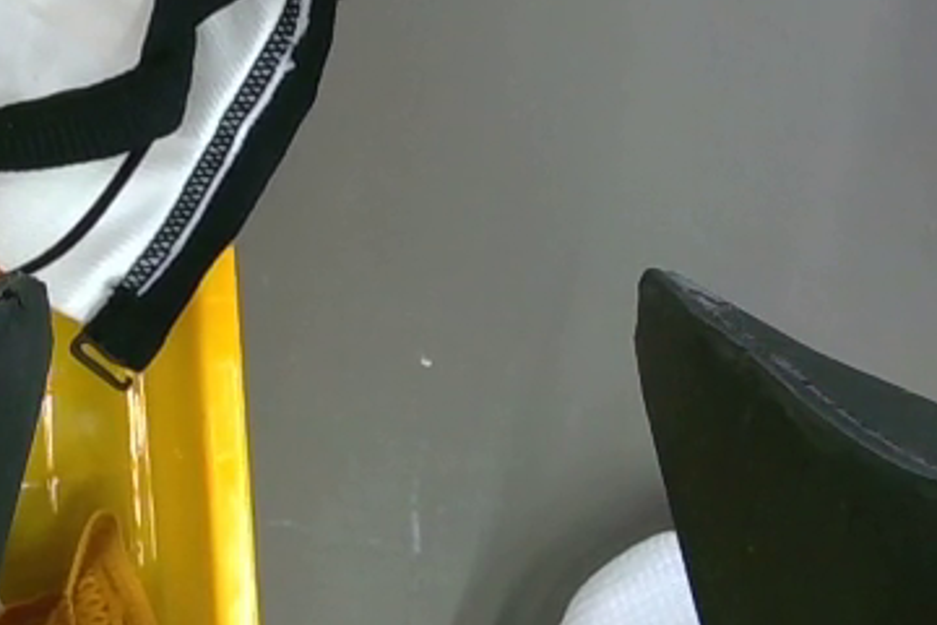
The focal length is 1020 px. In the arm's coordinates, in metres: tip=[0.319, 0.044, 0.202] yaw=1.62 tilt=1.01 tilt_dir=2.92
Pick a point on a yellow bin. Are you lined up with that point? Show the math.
Yellow bin: at (193, 454)
Going straight down, the gripper lands at: (167, 282)
Gap right in the image ≈ 0.014 m
Gap up in the image ≈ -0.047 m
Image right, in the arm's axes = (cos(yaw), sin(yaw)) = (cos(1.62), sin(1.62)) = (-0.049, 0.999)
Image up, in the arm's axes = (-sin(yaw), cos(yaw)) = (-0.999, -0.049)
Move = gap right * image right + gap up * image up = 0.014 * (-0.049, 0.999) + (-0.047) * (-0.999, -0.049) = (0.046, 0.016) m
Goal = tip + move = (0.319, 0.044) + (0.046, 0.016) = (0.365, 0.060) m
Distance to move = sqrt(0.046^2 + 0.016^2) = 0.049 m
Lined up (within 0.02 m)? 0.049 >= 0.02, so no
